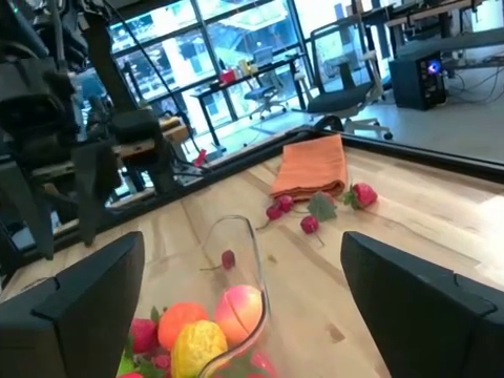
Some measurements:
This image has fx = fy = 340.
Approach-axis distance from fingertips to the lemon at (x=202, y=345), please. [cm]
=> 11.3
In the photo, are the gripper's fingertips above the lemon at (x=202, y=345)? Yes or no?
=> Yes.
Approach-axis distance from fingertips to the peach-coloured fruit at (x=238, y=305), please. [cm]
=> 15.2
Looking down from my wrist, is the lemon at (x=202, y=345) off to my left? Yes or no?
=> Yes.
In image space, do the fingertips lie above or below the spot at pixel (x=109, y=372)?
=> Above.
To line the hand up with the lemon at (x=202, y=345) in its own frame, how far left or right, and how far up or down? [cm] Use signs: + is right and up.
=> [-2.5, -15.7]
